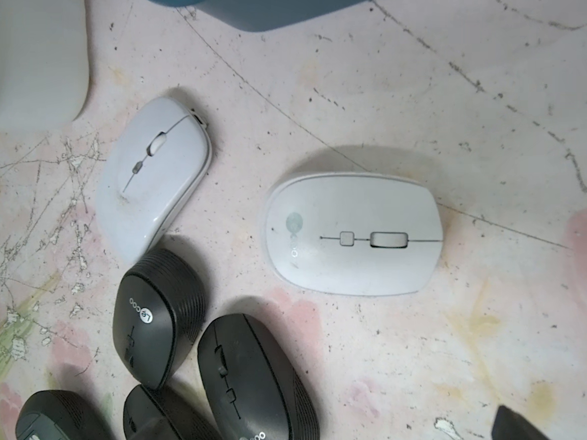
Query: Suppose a toss meant for the slim white mouse at (153,179) hit the broad white mouse at (354,234) instead. Did it go wide to the right or left of the target, as seen by the camera?
Result: right
Query: For a person standing where the camera is and facing the same way, which hand, right or left, is farther from the slim white mouse at (153,179)?
Result: right
